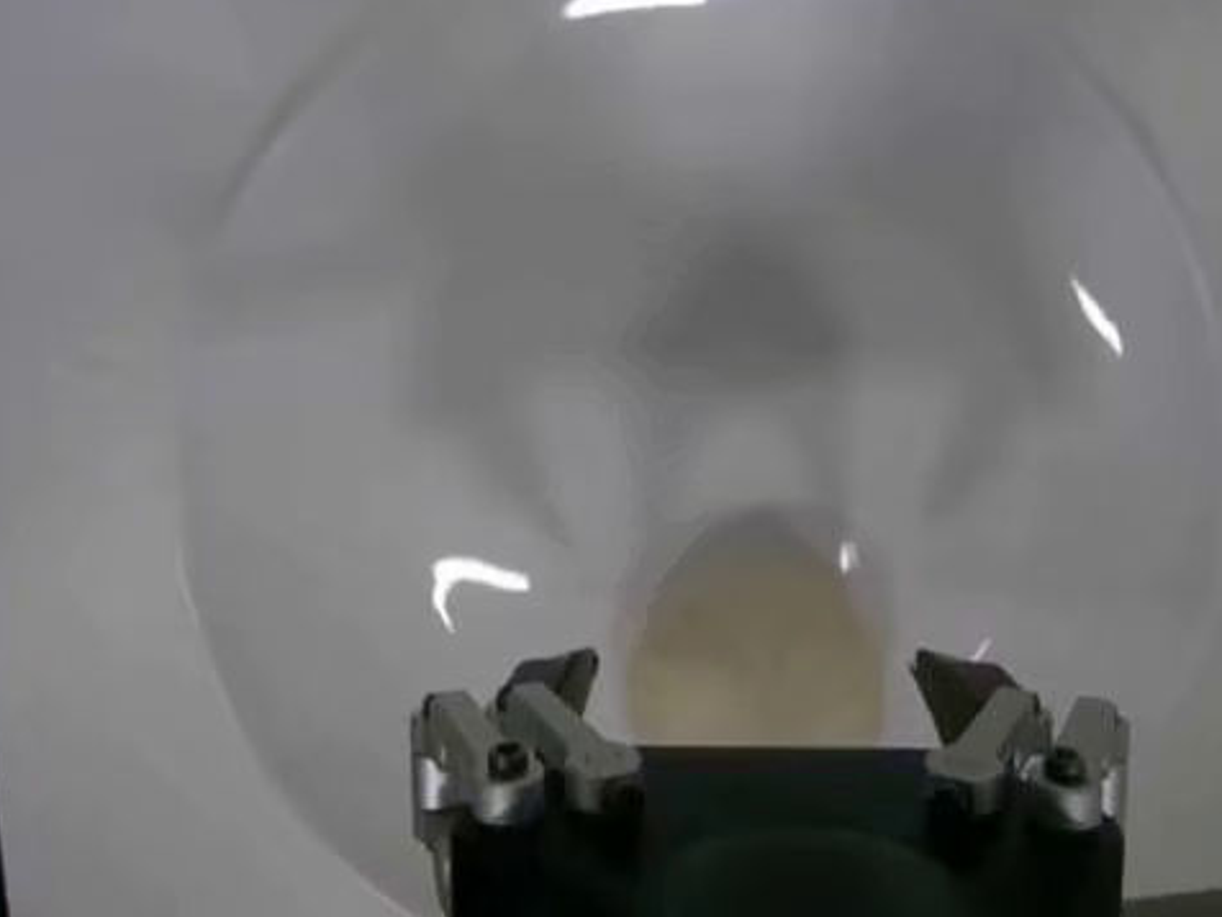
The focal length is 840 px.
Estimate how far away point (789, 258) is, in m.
0.264
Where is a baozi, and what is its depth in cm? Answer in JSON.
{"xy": [753, 635], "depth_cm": 27.9}
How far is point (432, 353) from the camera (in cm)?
25.7
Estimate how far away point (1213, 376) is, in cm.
26.9
